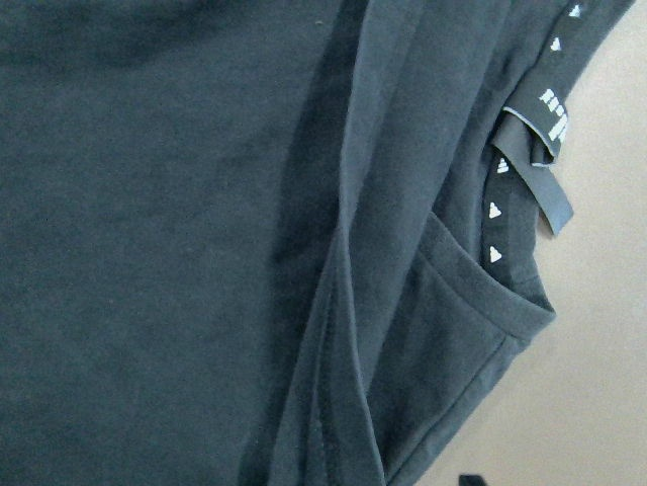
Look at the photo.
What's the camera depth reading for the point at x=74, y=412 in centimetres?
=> 16.2 cm
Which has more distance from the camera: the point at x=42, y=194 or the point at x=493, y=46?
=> The point at x=493, y=46
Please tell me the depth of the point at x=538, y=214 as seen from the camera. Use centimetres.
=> 20.6 cm
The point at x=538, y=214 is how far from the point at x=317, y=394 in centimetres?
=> 12.3 cm
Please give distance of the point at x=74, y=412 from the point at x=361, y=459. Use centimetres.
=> 10.2 cm
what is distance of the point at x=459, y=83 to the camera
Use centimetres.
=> 19.3 cm
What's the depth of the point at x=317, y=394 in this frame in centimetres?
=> 17.1 cm
